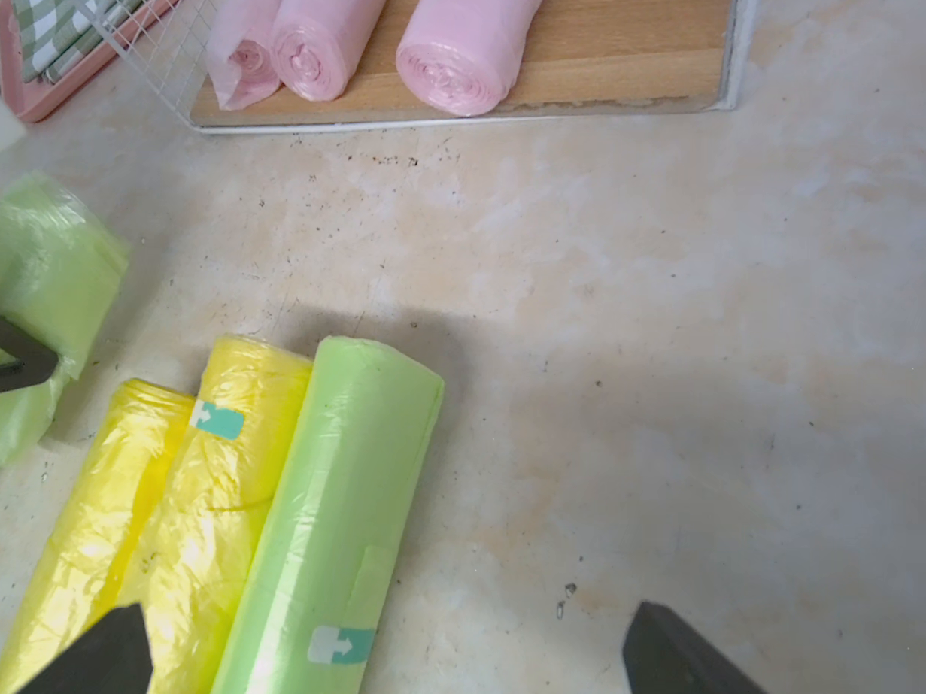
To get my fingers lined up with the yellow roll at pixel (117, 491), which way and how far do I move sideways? That's 111 millimeters to the left.
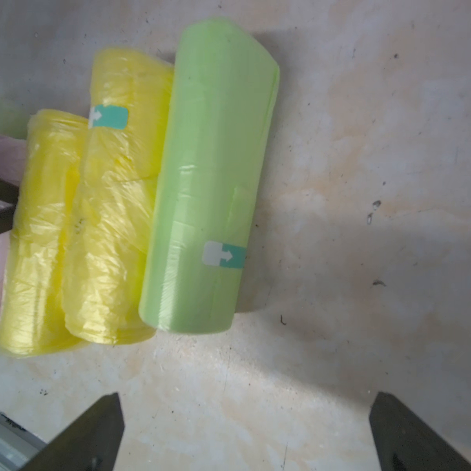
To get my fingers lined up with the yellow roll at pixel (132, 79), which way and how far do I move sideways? That's 56 millimeters to the left.
